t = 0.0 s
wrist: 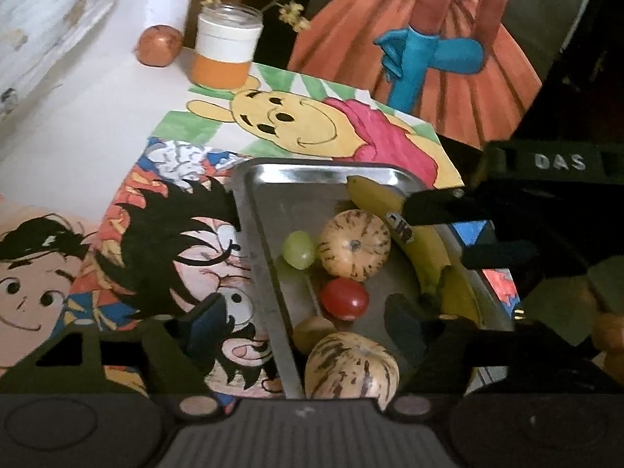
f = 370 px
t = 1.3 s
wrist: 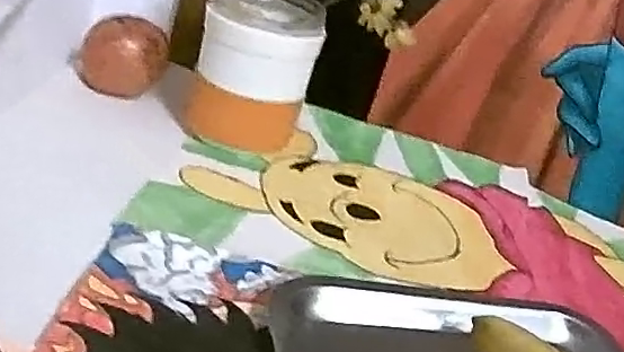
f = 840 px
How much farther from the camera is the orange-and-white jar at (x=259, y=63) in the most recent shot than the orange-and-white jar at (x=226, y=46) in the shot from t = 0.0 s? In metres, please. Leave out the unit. 0.127
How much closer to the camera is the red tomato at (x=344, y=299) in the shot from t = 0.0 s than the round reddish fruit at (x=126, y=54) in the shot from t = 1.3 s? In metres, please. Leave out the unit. 0.348
